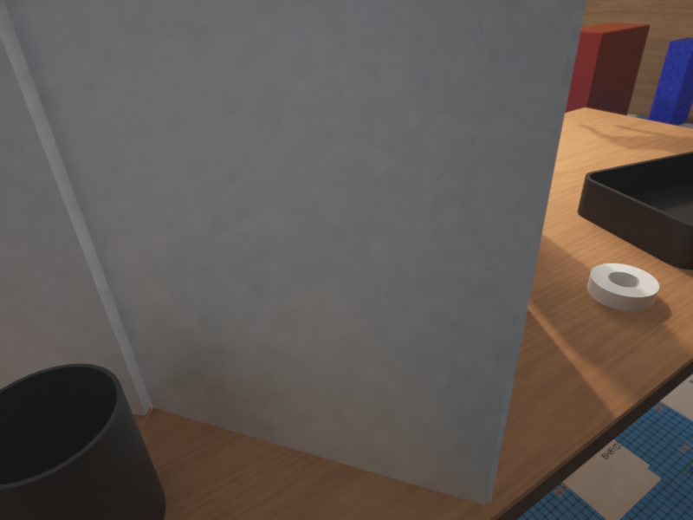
Find the distance between point [294, 489] and the camera. [centimeters] Leave out the unit. -> 35.8
What's farther from the viewpoint: point [618, 170] or point [21, 150]? -> point [618, 170]
I need to know which of point [183, 364] and point [389, 358] is farther from the camera. -> point [183, 364]
